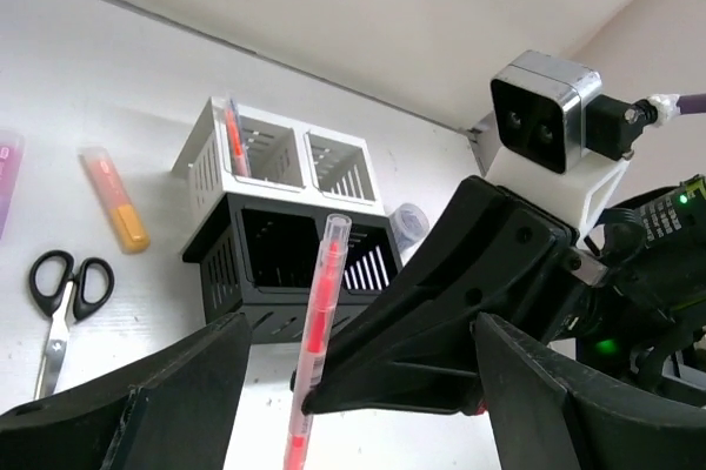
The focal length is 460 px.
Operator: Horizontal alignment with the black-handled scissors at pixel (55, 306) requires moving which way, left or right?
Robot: left
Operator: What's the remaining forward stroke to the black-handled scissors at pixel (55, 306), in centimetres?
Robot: 14.3 centimetres
